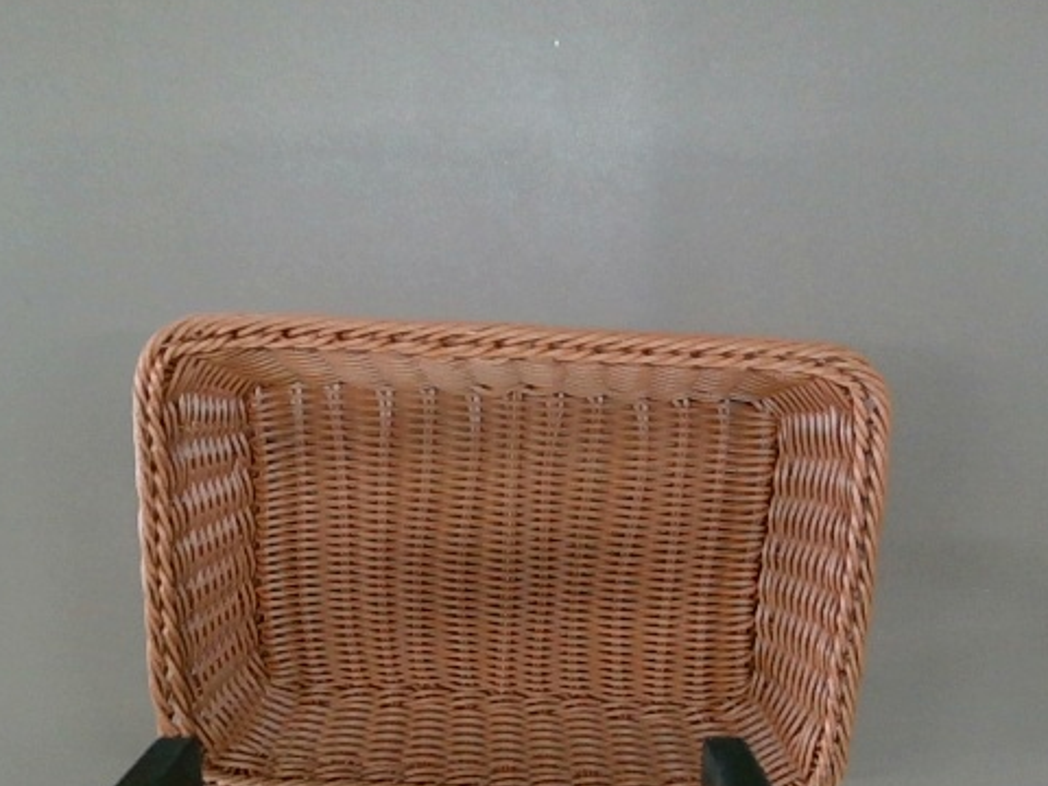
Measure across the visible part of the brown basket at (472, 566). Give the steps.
Real size ≈ 34.2 cm
Edge pixels: (142, 550), (870, 588)
Size in pixels = √((870 - 142)² + (588 - 550)²) = 729 px
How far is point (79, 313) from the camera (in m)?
0.439
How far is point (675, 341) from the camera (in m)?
0.375
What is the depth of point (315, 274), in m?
0.433
